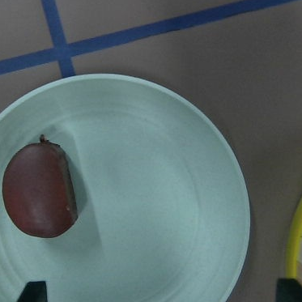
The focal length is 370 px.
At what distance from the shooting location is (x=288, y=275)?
0.280m

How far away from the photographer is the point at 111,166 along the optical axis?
27.2 cm

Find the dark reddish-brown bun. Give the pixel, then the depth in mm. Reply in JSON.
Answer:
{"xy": [39, 199], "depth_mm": 229}

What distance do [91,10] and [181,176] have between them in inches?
5.43

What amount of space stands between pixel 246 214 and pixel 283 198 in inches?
1.82

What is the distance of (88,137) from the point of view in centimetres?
27.0

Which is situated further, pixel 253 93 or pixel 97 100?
pixel 253 93

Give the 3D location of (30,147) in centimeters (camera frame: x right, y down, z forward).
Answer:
(-7.7, -0.2, 23.5)

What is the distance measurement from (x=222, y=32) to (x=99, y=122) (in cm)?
11.4

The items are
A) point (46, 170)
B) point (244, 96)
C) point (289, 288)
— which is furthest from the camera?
point (244, 96)

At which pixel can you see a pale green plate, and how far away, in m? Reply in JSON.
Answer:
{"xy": [176, 201], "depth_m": 0.277}

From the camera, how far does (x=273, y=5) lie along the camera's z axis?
28.6cm

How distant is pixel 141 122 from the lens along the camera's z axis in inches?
10.69

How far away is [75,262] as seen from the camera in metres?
0.271

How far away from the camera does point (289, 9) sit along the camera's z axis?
0.287m

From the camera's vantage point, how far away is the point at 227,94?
283 millimetres

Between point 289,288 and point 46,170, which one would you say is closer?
point 289,288

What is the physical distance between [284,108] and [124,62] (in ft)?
0.410

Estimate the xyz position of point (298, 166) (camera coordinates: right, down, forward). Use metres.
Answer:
(0.111, 0.012, 0.290)
